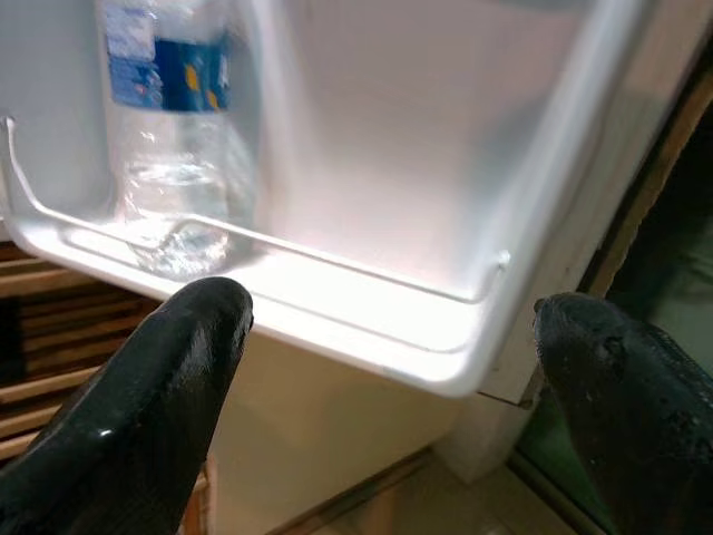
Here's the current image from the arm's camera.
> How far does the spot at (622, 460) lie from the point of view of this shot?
2.9 in.
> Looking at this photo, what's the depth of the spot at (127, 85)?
It's about 8.3 in away.
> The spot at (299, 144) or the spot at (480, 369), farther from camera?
I'd go with the spot at (299, 144).
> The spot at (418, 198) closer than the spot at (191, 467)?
No.
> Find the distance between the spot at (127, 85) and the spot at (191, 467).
7.8 in or so.
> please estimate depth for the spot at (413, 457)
37.6 in from the camera.
